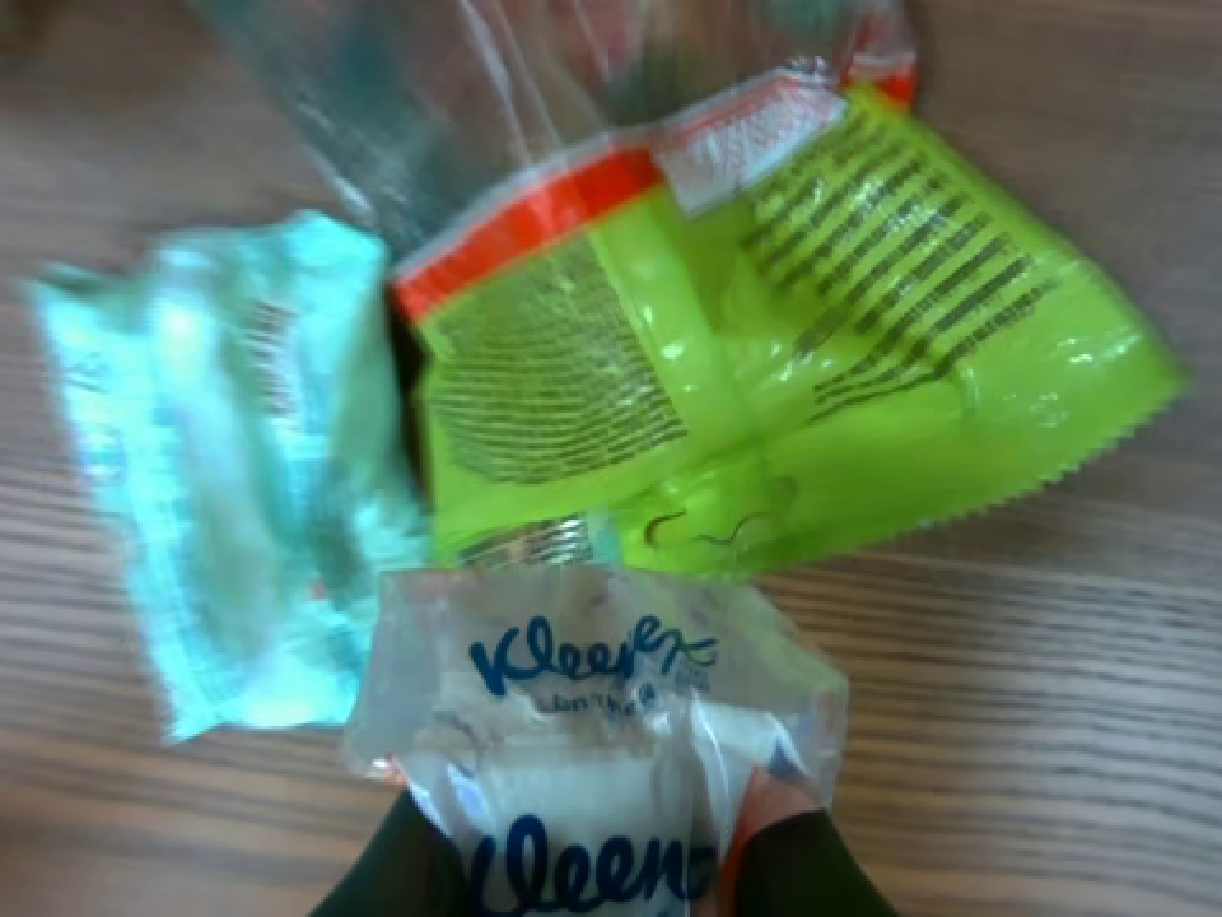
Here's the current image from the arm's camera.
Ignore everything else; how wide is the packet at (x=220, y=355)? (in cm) 7.0 cm
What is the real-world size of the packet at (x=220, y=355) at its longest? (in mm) 112 mm
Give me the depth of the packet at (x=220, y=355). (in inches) 6.6 in
